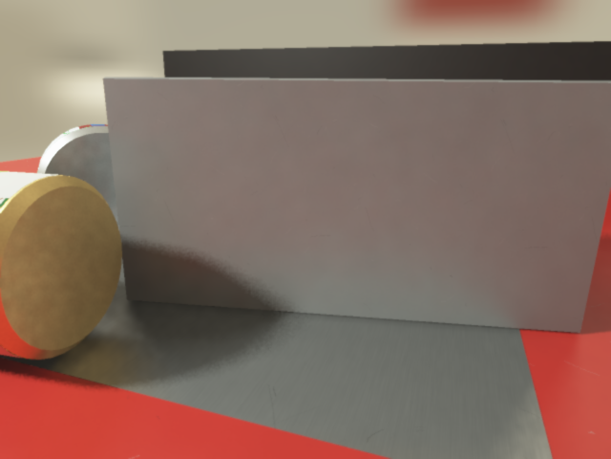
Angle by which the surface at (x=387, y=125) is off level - 90 degrees
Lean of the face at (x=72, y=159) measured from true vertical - 0 degrees
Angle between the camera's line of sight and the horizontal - 16 degrees
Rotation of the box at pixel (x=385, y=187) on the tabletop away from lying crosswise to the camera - 7 degrees
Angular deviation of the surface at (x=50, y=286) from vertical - 0 degrees
